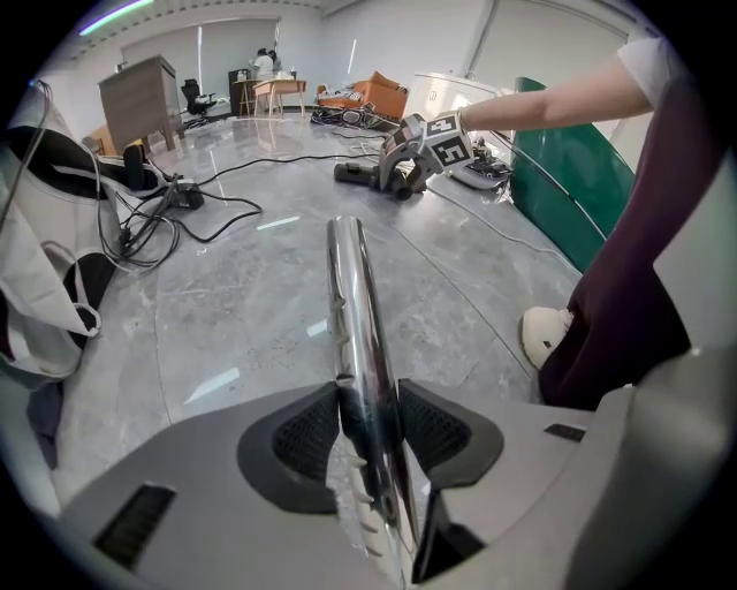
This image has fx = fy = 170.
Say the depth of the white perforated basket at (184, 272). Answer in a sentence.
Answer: This photo doesn't show any white perforated basket.
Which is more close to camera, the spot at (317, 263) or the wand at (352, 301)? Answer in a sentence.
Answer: It's the wand at (352, 301).
